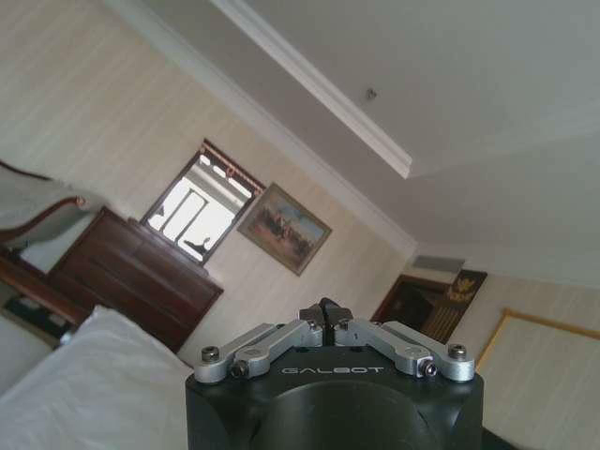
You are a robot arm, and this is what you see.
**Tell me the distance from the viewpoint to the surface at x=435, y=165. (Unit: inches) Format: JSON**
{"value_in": 105.4}

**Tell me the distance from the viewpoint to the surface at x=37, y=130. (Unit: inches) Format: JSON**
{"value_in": 120.9}

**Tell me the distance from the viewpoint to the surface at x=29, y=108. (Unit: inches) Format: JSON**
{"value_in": 120.1}

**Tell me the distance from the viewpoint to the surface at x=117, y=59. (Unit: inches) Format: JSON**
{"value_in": 127.9}

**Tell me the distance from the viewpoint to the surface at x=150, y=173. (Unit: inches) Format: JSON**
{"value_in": 131.4}

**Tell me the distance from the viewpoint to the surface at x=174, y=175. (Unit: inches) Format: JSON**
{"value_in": 133.8}

